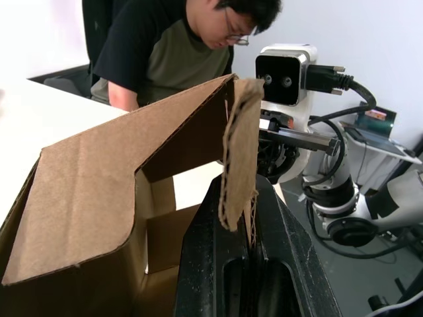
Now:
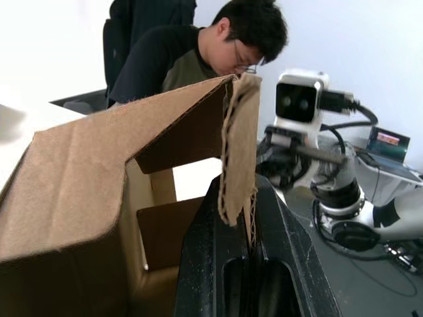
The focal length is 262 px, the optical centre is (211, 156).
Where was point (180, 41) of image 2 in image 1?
[166, 11]
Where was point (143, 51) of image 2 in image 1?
[128, 22]
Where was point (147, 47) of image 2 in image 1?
[131, 18]
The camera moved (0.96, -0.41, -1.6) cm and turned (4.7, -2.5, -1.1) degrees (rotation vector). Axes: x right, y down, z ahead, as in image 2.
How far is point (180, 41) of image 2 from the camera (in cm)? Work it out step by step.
Same point in image 1: (166, 11)
Lens distortion: small
Without the rotation = (166, 11) rotated by (-4.7, 2.5, 1.1) degrees = (182, 38)
Disparity in y = 38 - 41 = -3 px, too small to triangulate
Depth ≈ 86.7 cm
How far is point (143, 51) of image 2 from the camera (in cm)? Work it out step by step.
Same point in image 1: (128, 22)
Lens distortion: small
Without the rotation = (128, 22) rotated by (-4.7, 2.5, 1.1) degrees = (145, 48)
Disparity in y = 48 - 51 = -3 px, too small to triangulate
Depth ≈ 85.9 cm
